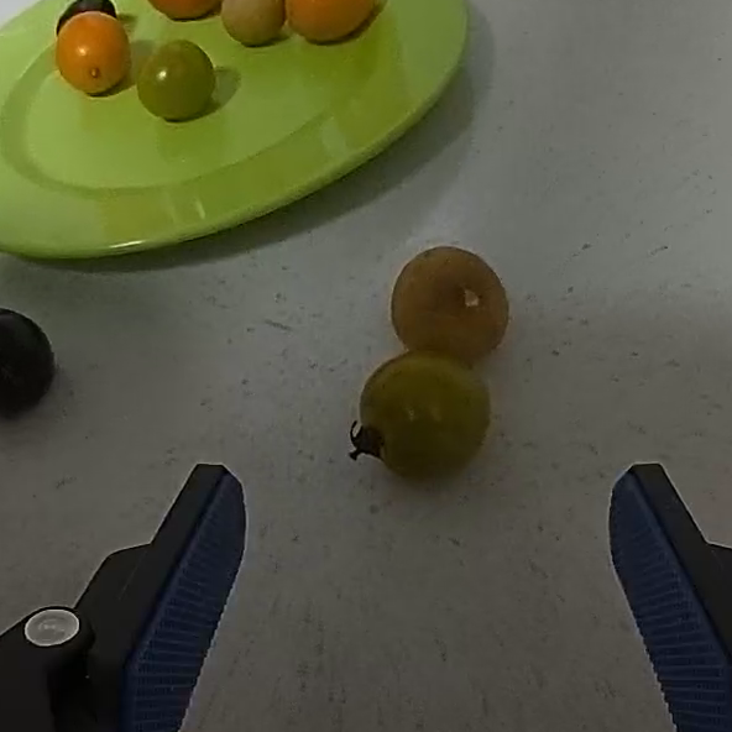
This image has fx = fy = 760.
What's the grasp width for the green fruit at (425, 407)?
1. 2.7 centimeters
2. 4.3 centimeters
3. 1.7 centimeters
1
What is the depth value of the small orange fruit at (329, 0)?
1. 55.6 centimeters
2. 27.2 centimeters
2
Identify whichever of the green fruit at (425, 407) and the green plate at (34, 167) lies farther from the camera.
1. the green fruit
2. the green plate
2
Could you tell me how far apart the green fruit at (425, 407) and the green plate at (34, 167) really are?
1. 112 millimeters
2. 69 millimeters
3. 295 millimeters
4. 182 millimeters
4
